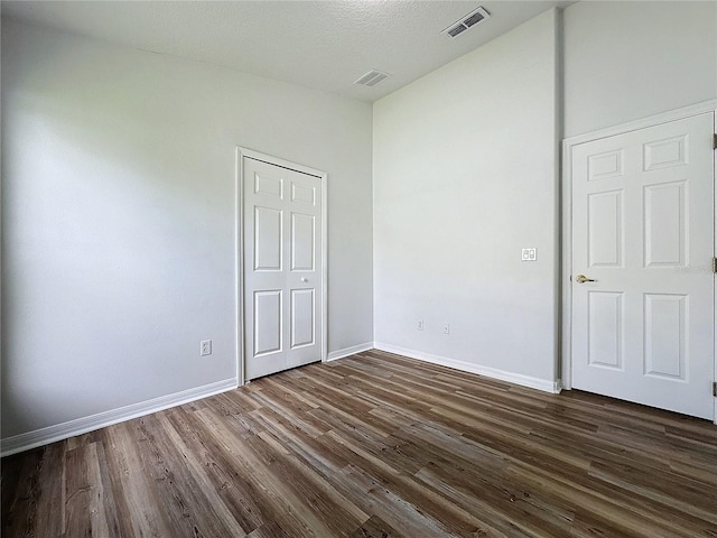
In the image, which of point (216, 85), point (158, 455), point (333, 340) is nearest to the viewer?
point (158, 455)

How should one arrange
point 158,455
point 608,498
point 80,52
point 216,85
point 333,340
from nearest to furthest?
1. point 608,498
2. point 158,455
3. point 80,52
4. point 216,85
5. point 333,340

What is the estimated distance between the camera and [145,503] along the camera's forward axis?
1478mm

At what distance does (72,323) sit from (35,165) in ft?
3.43

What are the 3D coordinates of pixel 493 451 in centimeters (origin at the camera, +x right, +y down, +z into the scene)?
(79, 106, 184)

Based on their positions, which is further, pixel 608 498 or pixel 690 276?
pixel 690 276

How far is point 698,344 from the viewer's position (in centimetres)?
214

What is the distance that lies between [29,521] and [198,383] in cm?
130

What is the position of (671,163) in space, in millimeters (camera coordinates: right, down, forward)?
(2203, -745, 2219)

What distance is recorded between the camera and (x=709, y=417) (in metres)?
2.10

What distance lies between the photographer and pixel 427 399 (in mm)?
2553

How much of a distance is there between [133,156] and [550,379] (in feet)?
12.2

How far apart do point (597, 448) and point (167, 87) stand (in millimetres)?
3916

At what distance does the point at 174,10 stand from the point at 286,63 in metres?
0.97

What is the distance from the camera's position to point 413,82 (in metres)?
3.54

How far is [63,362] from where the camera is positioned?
6.89 ft

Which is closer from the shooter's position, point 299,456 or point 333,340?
point 299,456

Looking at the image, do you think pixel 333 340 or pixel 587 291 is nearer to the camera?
pixel 587 291

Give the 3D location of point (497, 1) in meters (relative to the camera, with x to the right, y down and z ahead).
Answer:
(1.06, -2.03, 2.39)

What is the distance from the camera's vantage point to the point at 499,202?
2.92 m

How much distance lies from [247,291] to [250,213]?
74cm

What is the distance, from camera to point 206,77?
273cm

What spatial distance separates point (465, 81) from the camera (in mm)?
3115
